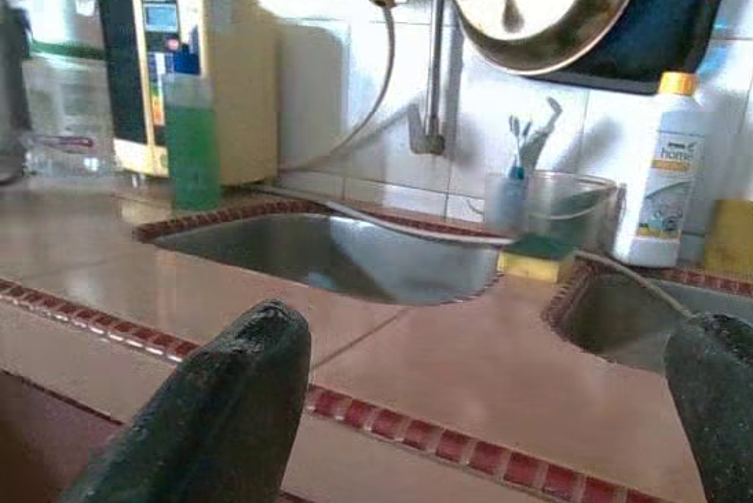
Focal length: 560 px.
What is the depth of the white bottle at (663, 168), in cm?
63.1
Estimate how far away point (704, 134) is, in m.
0.633
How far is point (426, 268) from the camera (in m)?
0.816
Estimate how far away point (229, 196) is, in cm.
84.3
